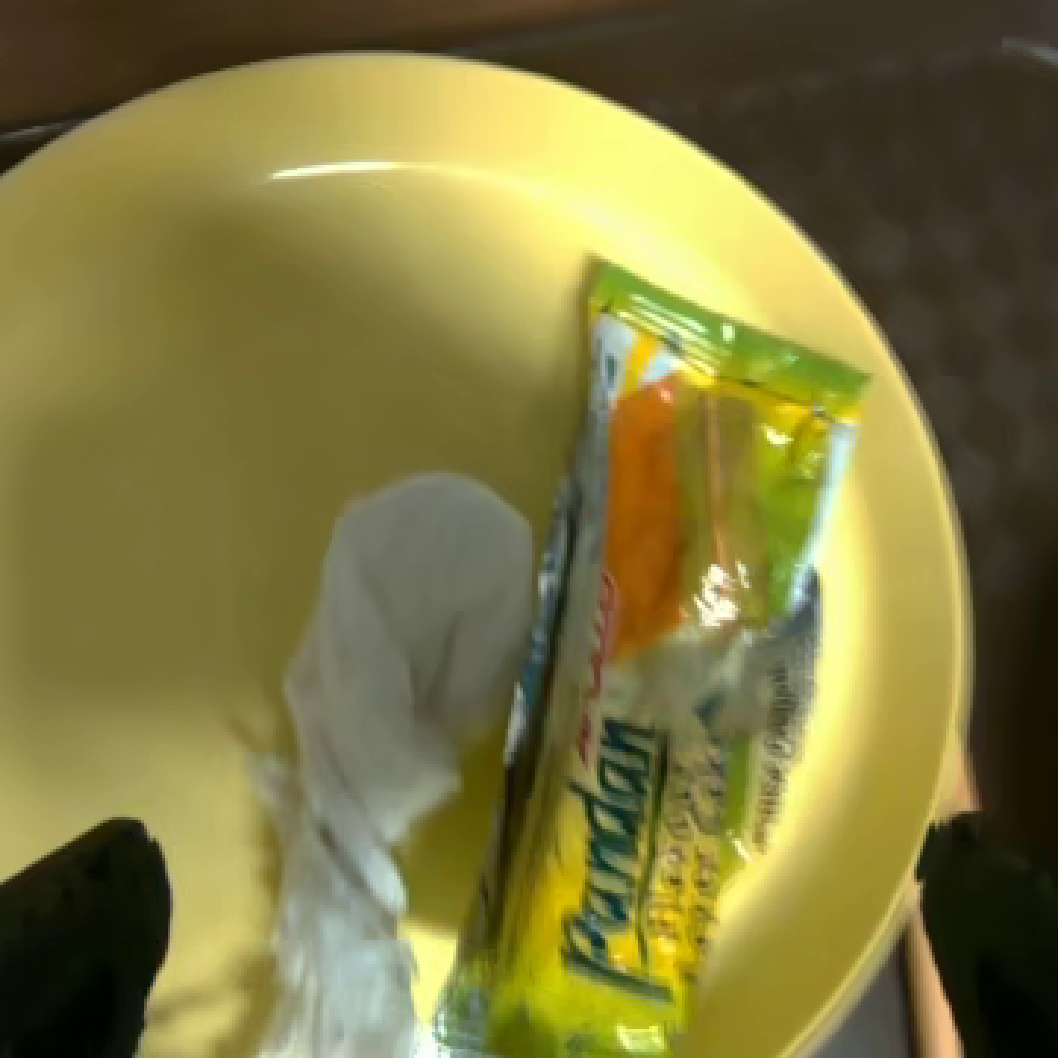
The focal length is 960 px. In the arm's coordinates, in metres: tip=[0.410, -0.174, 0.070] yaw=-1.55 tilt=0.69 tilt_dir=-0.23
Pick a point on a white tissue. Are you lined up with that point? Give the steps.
White tissue: at (398, 677)
Where the gripper would land if lowered straight down: (455, 815)
Offset right in the image ~ -0.011 m
Offset up in the image ~ 0.021 m
Image right, in the arm's axes = (cos(yaw), sin(yaw)) = (cos(-1.55), sin(-1.55)) = (0.021, -1.000)
Image up, in the arm's axes = (-sin(yaw), cos(yaw)) = (1.000, 0.021)
Move = offset right * image right + offset up * image up = -0.011 * (0.021, -1.000) + 0.021 * (1.000, 0.021) = (0.021, 0.011) m
New position = tip + move = (0.410, -0.174) + (0.021, 0.011) = (0.431, -0.163) m
Distance to move = sqrt(0.021**2 + 0.011**2) = 0.024 m
Lined up (within 0.02 m)? 0.024 >= 0.02, so no
